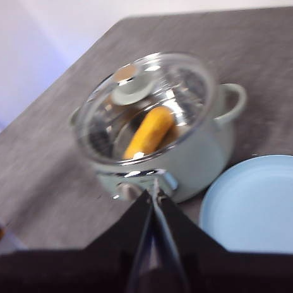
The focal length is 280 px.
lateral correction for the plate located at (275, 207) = right
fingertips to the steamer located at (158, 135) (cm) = 34.7
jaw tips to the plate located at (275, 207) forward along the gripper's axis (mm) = 215
